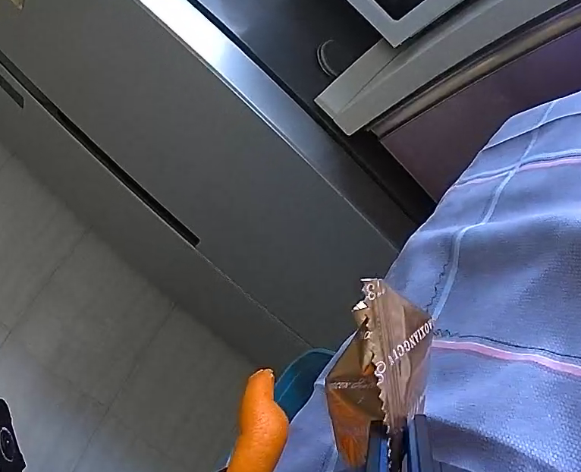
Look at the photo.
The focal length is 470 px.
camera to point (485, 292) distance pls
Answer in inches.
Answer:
about 9 in
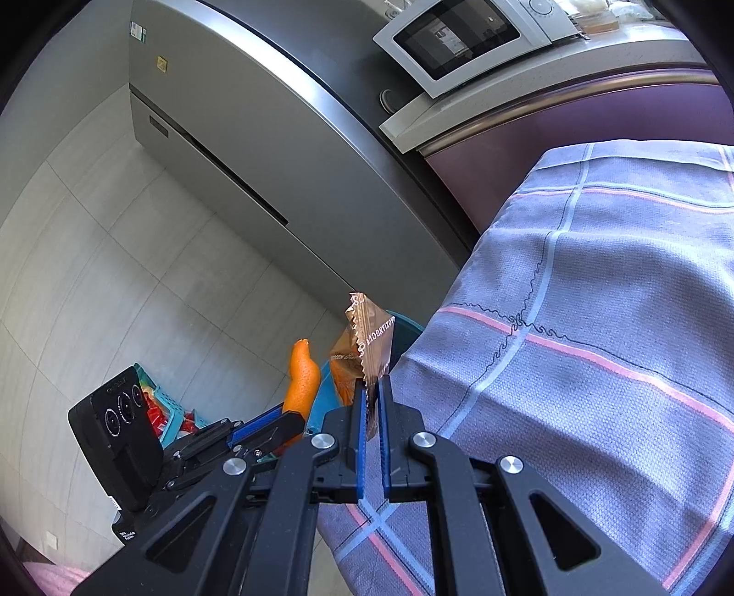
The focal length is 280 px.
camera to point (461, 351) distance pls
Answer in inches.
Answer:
about 7 in
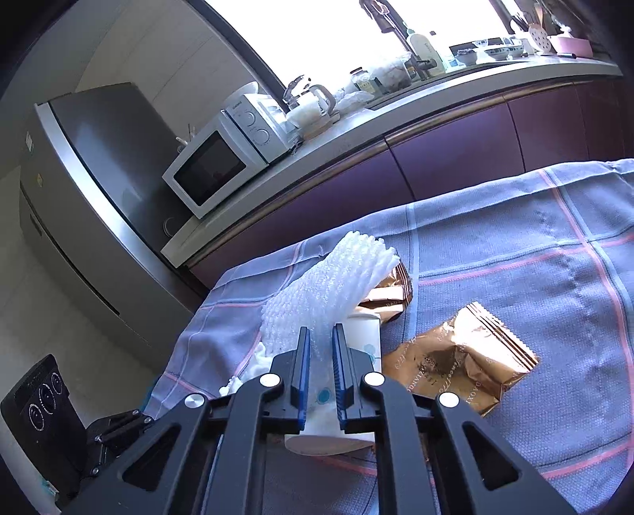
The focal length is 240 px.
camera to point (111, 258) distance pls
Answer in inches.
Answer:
about 25 in
